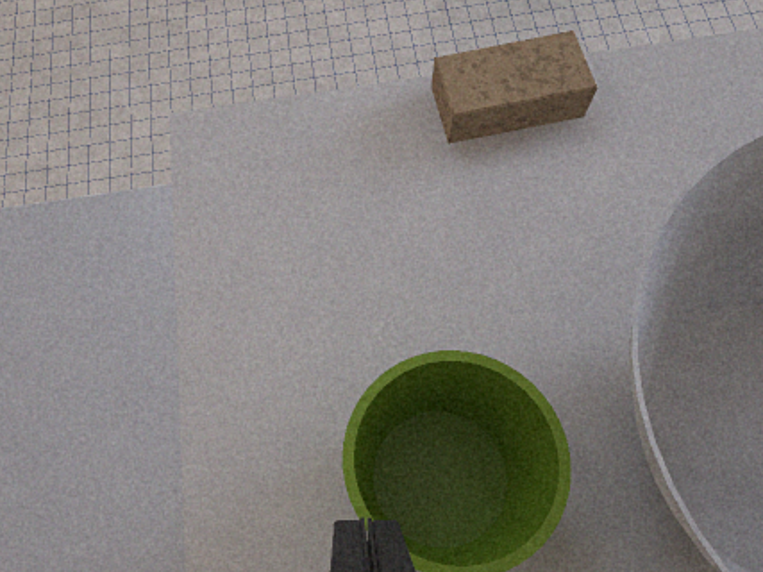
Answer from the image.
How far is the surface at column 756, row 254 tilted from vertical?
23°.
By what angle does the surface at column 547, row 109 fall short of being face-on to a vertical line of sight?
90°.
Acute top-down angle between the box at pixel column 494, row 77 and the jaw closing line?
10°.
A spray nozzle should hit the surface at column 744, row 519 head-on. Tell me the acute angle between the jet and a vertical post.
0°.
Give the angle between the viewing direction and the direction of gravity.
24°.
